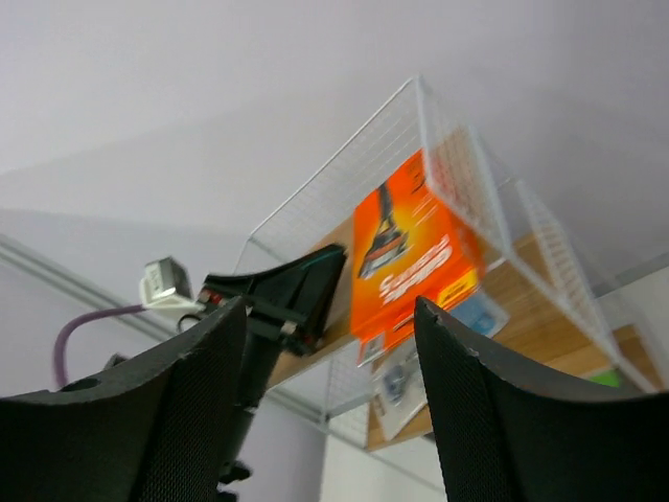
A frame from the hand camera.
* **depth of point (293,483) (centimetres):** 90
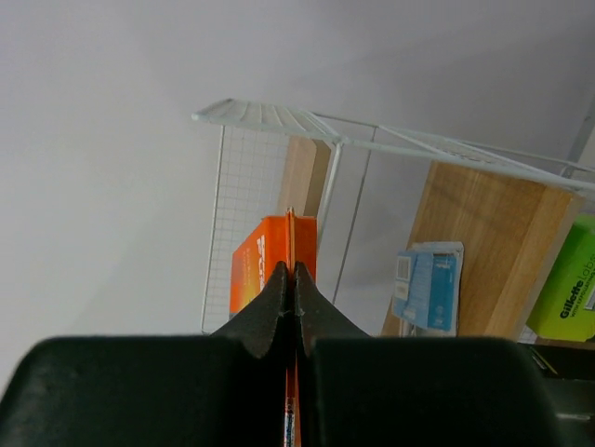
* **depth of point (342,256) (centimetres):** 56
